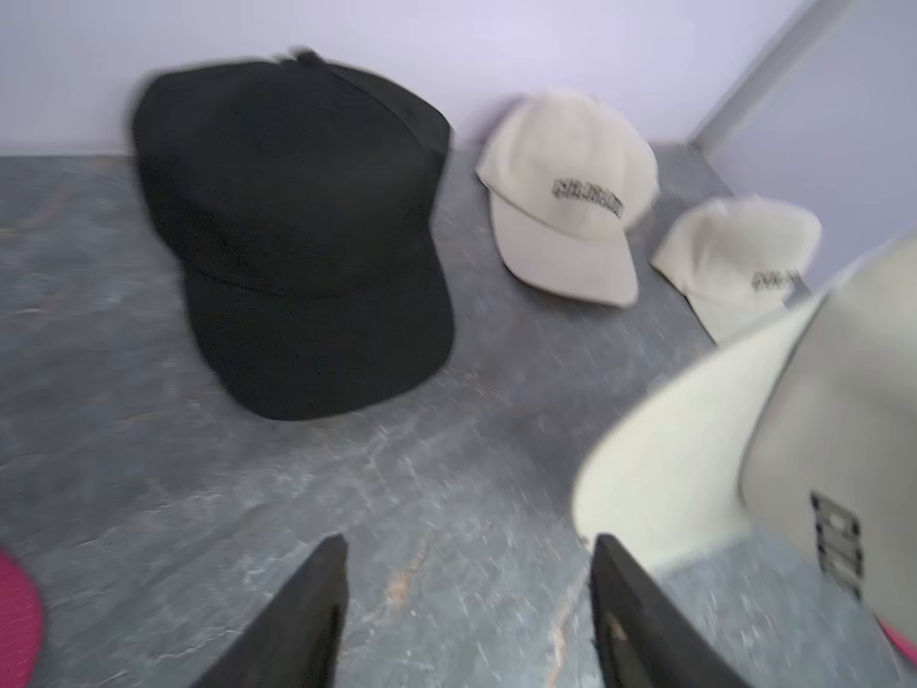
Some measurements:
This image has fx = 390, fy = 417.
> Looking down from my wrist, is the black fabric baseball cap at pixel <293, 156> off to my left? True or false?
true
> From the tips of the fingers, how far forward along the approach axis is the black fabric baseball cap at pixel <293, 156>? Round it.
about 7 inches
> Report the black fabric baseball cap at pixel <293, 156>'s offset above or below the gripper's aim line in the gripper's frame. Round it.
up: 3 inches
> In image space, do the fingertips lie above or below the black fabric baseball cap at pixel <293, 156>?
below
